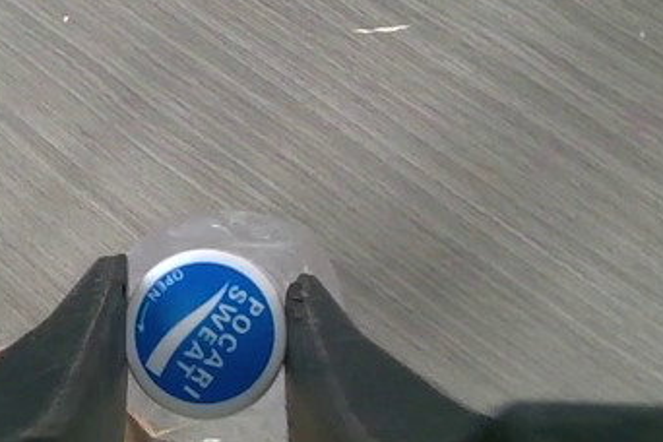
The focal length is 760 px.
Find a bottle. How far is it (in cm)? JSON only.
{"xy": [210, 278], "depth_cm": 13.4}
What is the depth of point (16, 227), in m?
0.372
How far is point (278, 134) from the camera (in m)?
0.355
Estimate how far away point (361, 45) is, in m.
0.354
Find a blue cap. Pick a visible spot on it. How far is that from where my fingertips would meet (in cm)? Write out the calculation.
Where the fingertips would meet: pixel (209, 286), depth ≈ 14.9 cm
Blue cap: pixel (206, 330), depth ≈ 13.2 cm
Forward = object depth - fingertip depth = 13.2 - 14.9 = -1.7 cm
Right of the fingertips ≈ 0.0 cm
Down from the fingertips ≈ 0.6 cm
Straight-line distance = √(forward² + right² + down²) = √((-1.7)² + 0.0² + 0.6²) = 1.8 cm
